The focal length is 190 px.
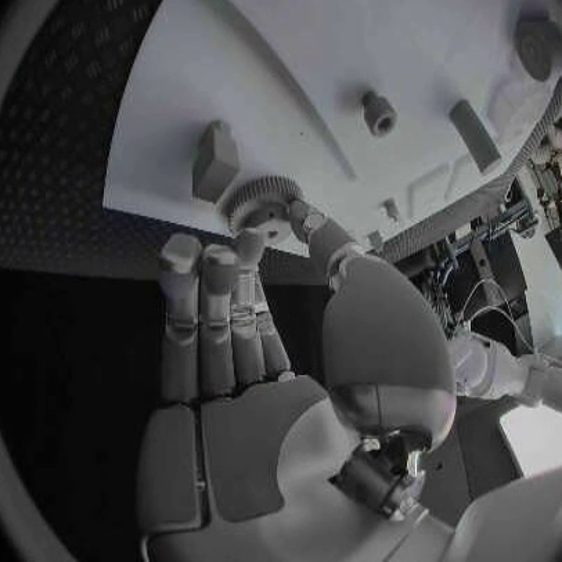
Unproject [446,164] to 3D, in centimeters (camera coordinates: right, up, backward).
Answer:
(17.4, 9.9, -13.3)

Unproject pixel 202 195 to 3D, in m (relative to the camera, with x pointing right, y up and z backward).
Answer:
(-0.035, 0.030, -0.075)

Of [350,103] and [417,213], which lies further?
[417,213]

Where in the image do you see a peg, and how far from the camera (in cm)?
(378,111), 5.6 cm

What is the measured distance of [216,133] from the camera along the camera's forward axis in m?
0.066

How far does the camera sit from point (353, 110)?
6.8 cm

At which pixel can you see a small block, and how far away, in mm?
[218,155], 63 mm

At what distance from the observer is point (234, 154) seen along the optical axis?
0.232 ft

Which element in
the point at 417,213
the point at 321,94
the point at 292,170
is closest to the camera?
the point at 321,94

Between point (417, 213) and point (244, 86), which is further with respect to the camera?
point (417, 213)

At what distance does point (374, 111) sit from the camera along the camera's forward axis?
0.187ft

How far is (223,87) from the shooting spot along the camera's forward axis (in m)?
0.059

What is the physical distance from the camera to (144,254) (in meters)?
0.147

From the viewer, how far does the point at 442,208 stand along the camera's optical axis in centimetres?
24.8

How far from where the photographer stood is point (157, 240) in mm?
137

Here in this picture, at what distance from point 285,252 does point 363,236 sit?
123 mm

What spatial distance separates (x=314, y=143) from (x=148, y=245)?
14.8 centimetres

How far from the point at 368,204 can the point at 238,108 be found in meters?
0.159
